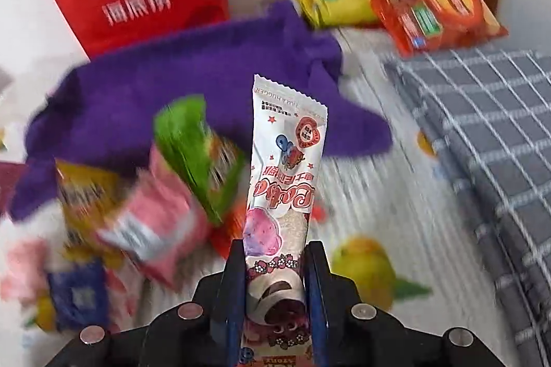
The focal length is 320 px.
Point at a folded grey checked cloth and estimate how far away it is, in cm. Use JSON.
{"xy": [531, 137], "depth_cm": 22.7}
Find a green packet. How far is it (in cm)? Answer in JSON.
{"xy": [198, 153], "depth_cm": 21.9}
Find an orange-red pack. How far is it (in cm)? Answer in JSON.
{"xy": [438, 14], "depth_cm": 33.7}
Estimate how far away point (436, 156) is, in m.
0.258
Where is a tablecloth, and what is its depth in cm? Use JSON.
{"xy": [380, 189], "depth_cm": 24.8}
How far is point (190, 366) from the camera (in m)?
0.063
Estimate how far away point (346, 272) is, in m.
0.209
